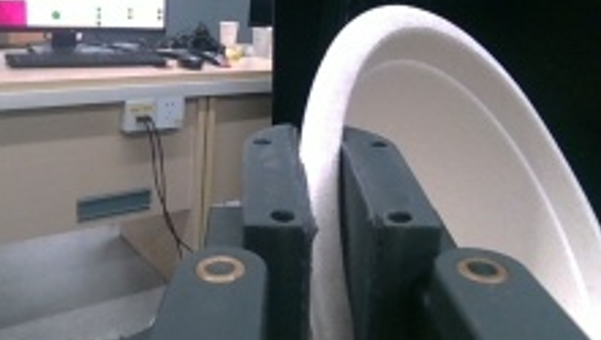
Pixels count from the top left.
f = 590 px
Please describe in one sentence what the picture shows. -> The picture shows a dark gripper with its jaws on either side of the edge of a white bowl-like object, with a desk holding a monitor, a keyboard and other items in the background.
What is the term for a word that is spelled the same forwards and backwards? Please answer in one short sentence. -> Such a word is called a palindrome.
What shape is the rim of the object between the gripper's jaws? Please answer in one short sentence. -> The rim is curved and rounded.
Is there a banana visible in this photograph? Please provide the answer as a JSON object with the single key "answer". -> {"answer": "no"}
From the camera, how far is the bowl at 477,186? (in meters) -> about 0.22 m
